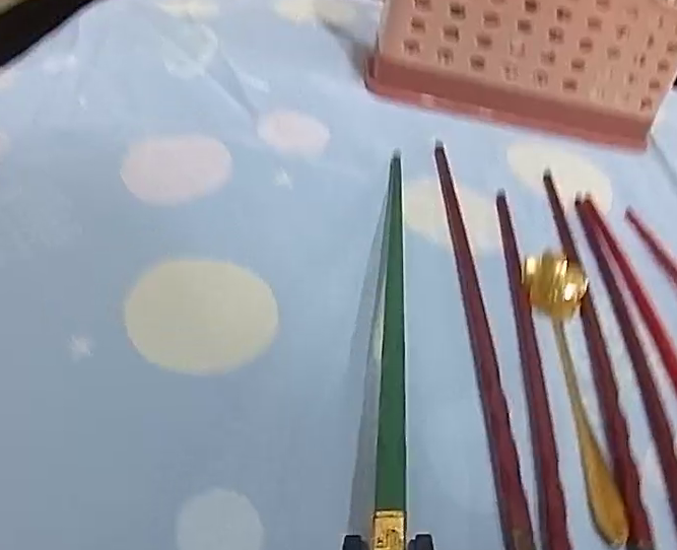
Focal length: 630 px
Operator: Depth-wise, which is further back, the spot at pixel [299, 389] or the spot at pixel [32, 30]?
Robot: spot at pixel [32, 30]
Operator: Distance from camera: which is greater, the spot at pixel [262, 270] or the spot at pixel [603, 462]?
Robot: spot at pixel [262, 270]
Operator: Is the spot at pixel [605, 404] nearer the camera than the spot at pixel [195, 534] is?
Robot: No.
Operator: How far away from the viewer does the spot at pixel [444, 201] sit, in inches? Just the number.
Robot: 10.9
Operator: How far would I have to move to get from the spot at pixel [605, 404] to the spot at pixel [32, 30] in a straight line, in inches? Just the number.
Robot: 18.6
